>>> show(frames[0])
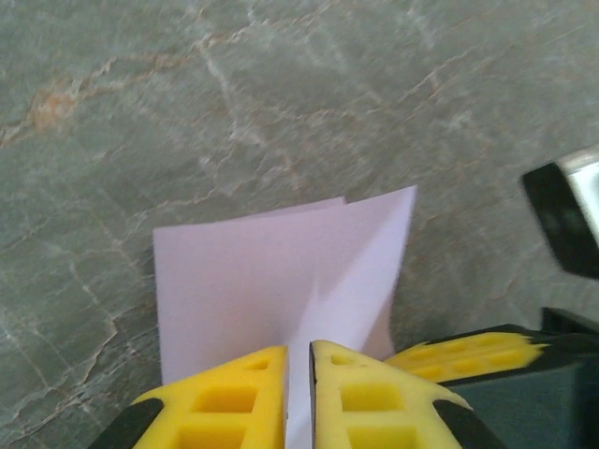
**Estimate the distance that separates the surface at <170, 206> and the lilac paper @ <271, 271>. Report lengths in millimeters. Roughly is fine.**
45 mm

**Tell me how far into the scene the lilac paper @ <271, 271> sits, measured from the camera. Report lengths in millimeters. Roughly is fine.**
144 mm

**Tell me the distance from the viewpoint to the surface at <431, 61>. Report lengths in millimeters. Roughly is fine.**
224 mm

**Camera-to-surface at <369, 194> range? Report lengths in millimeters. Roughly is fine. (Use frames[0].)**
173 mm

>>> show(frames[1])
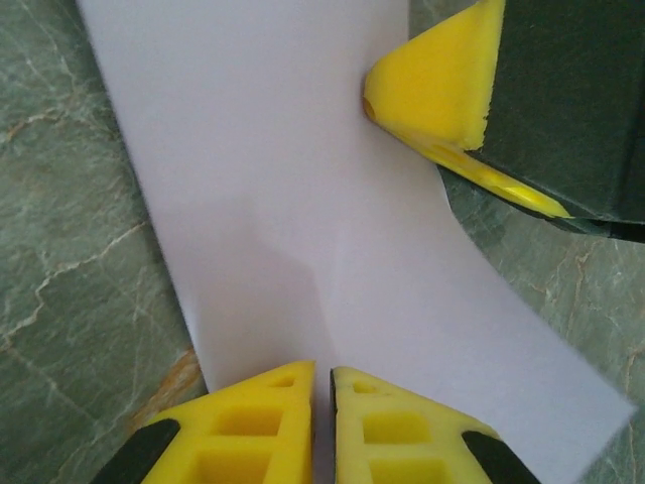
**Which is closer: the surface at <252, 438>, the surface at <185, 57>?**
the surface at <252, 438>

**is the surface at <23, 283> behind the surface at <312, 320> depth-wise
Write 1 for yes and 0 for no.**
0

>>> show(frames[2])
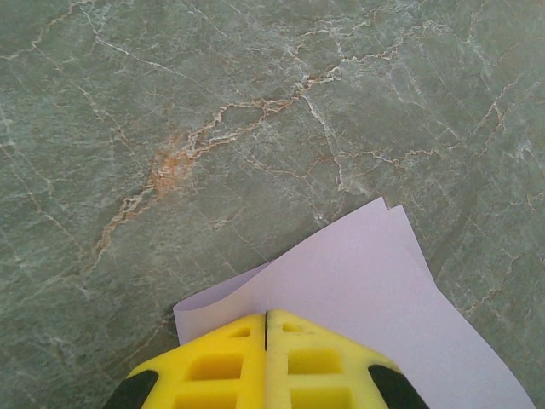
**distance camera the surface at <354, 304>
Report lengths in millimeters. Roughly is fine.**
115 mm

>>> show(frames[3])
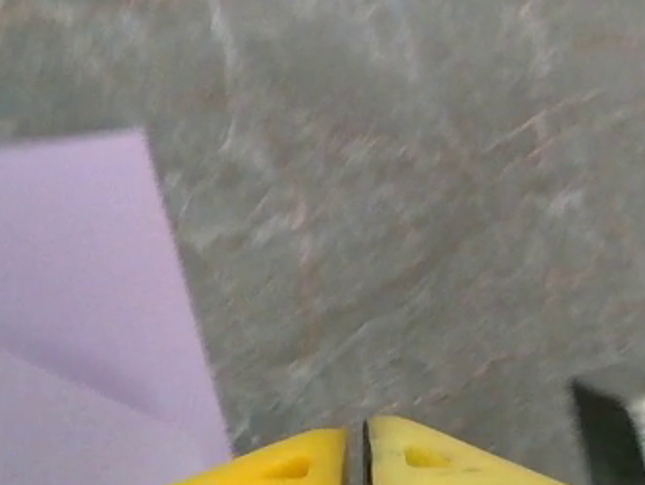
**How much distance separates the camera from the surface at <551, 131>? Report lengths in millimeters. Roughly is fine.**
274 mm

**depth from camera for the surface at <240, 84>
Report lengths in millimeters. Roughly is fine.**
183 mm

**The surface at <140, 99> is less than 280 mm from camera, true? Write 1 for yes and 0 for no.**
1

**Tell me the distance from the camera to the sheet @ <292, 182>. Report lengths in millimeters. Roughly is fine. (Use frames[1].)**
105 mm

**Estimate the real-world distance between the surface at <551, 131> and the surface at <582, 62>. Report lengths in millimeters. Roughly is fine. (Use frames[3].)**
48 mm

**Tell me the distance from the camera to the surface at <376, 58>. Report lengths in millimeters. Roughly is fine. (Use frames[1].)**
128 mm

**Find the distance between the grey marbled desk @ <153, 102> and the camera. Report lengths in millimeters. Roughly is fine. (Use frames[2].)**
102 mm

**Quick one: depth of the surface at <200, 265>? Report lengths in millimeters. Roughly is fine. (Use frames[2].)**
94 mm

